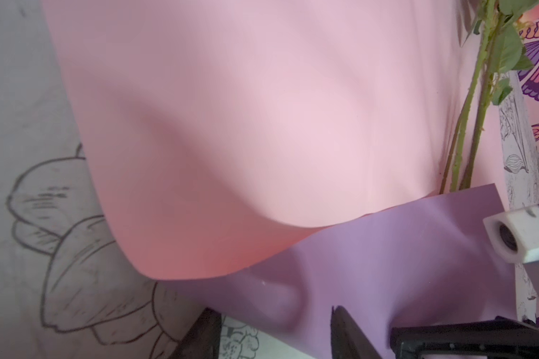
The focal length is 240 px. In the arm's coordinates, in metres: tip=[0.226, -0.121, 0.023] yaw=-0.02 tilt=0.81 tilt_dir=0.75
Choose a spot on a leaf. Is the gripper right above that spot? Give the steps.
Leaf: pixel (503, 89)
Going straight down, the gripper lands at: (260, 312)
Offset right in the picture ≈ 0.384 m
Offset up in the picture ≈ 0.186 m
Picture right, in the arm's axes = (cos(yaw), sin(yaw)) = (cos(-0.02), sin(-0.02)) = (1.000, -0.020)
Picture up, in the arm's axes = (-sin(yaw), cos(yaw)) = (0.020, 1.000)
Move = offset right × picture right + offset up × picture up = 0.384 × (1.000, -0.020) + 0.186 × (0.020, 1.000) = (0.388, 0.178) m
Target = tip + move = (0.226, -0.121) + (0.388, 0.178) = (0.614, 0.057) m
Length of the move = √(0.388² + 0.178²) = 0.427 m
Lined up (within 0.02 m)? 0.427 ≥ 0.02, so no
